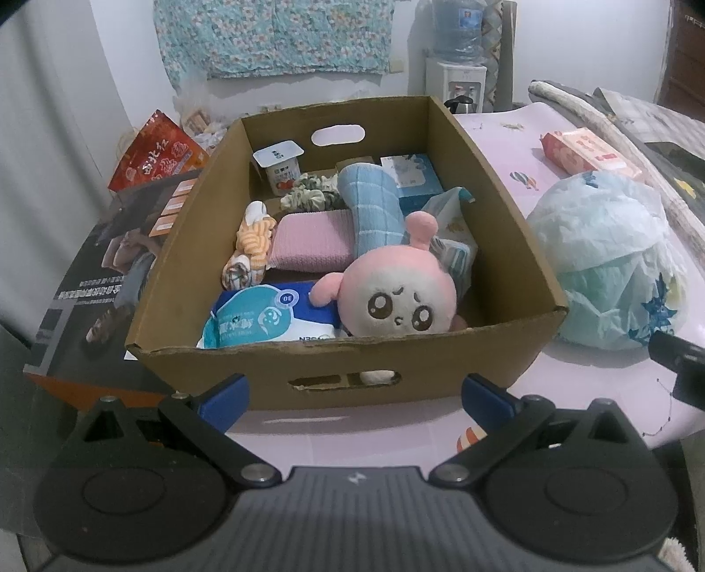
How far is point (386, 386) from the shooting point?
24.3cm

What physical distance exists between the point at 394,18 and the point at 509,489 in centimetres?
197.9

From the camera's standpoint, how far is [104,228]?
1.870ft

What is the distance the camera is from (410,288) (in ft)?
0.778

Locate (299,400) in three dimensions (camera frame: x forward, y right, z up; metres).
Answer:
(0.254, -0.046, -0.081)

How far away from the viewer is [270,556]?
1.53 inches

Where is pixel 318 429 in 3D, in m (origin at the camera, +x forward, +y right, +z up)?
(0.263, -0.032, -0.109)

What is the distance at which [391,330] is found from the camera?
244 mm

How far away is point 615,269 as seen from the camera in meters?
0.219

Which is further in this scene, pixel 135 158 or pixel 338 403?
pixel 135 158

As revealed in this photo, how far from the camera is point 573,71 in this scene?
56.11 inches

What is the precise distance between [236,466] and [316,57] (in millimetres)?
1882

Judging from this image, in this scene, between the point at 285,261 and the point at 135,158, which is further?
the point at 135,158

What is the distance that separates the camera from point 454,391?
25.9 centimetres

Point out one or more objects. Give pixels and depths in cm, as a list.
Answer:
- cardboard box [507,220]: 23.9 cm

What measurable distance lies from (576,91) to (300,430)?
1.037 metres

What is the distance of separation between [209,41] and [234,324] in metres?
1.764

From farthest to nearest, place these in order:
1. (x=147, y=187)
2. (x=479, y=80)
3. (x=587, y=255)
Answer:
(x=479, y=80)
(x=147, y=187)
(x=587, y=255)
